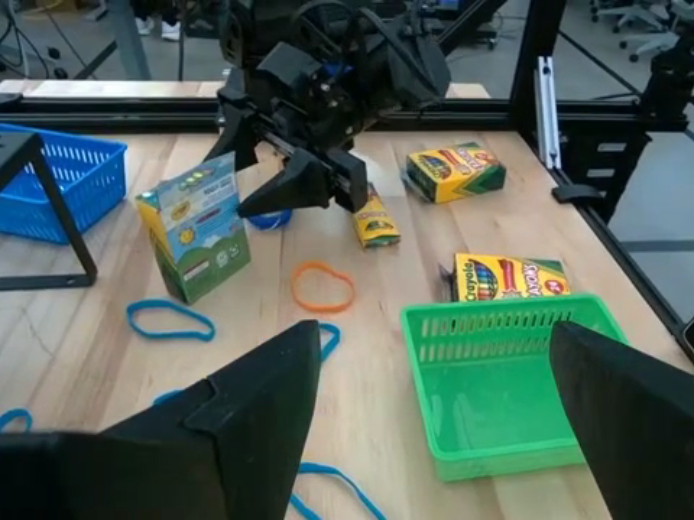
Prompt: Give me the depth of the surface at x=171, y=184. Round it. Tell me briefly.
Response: About 14 in from the camera.

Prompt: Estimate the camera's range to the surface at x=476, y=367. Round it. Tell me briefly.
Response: Its depth is about 14 in.

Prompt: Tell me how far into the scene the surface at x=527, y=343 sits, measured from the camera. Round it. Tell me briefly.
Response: I'd estimate 14 in.

